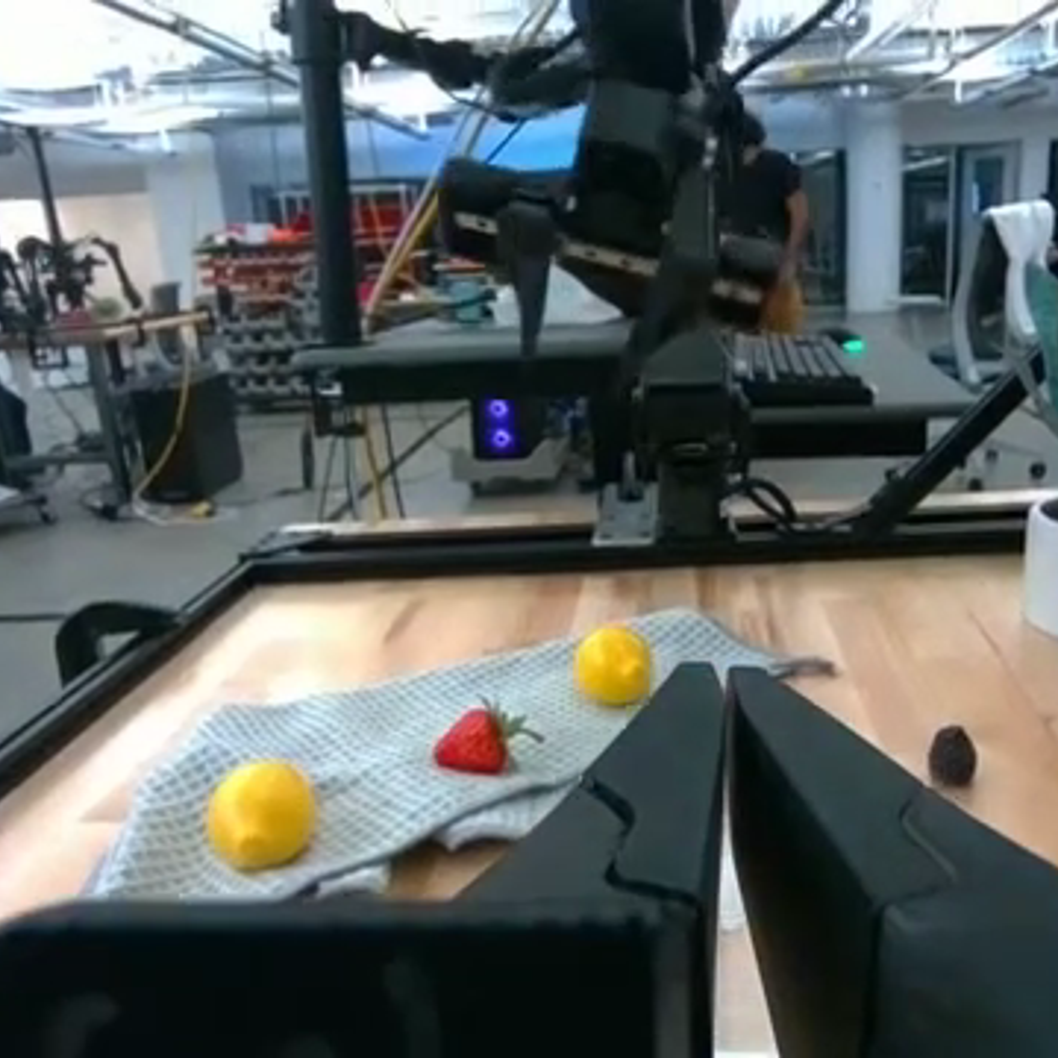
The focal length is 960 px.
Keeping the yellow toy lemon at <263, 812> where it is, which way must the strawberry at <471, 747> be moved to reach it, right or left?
left
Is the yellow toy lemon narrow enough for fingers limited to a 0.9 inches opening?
no
